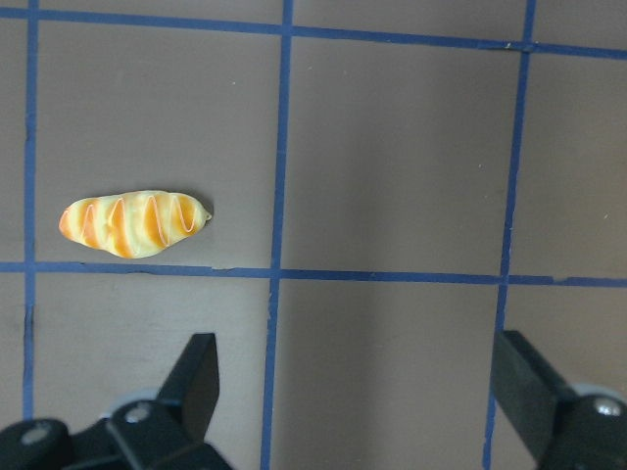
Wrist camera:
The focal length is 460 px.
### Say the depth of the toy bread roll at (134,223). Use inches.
It's about 16.4 inches away.

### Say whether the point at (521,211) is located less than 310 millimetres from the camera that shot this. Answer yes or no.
no

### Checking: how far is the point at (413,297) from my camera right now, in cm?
47.9 centimetres or so.

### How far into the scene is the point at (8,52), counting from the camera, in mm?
432 millimetres, roughly.

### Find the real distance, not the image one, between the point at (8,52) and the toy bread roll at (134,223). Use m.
Just about 0.207 metres.

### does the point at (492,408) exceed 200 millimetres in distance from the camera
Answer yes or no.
yes

